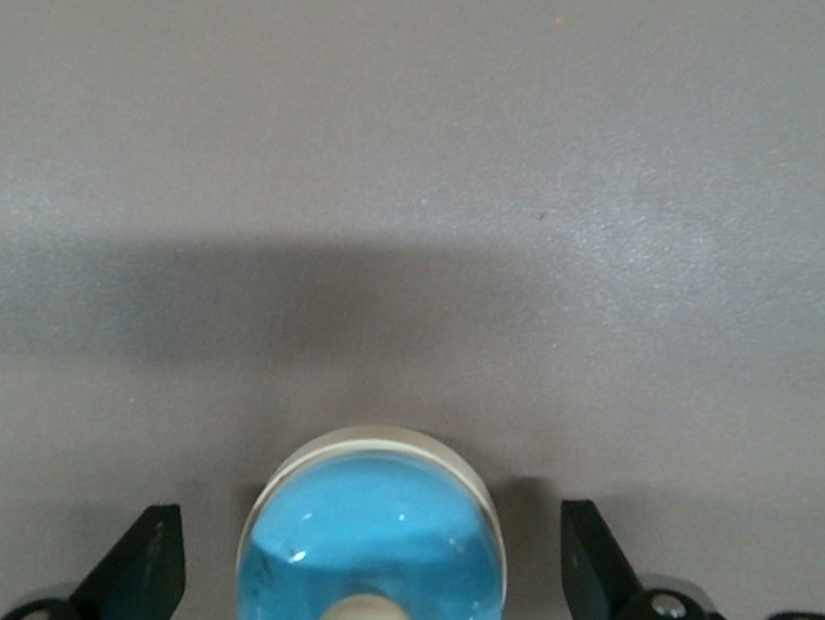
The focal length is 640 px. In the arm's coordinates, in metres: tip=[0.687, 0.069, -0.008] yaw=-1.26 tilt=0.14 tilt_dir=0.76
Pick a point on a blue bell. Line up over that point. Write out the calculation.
Blue bell: at (372, 560)
Where the gripper would land: (371, 514)
Offset right in the image ≈ 0.005 m
Offset up in the image ≈ 0.004 m
Image right, in the arm's axes = (cos(yaw), sin(yaw)) = (cos(-1.26), sin(-1.26)) = (0.306, -0.952)
Image up, in the arm's axes = (-sin(yaw), cos(yaw)) = (0.952, 0.306)
Move = offset right · image right + offset up · image up = 0.005 · (0.306, -0.952) + 0.004 · (0.952, 0.306) = (0.005, -0.004) m
New position = tip + move = (0.687, 0.069) + (0.005, -0.004) = (0.692, 0.065) m
Distance to move = √(0.005² + (-0.004)²) = 0.006 m
Already lined up (within 0.02 m)? 0.006 < 0.02, so yes
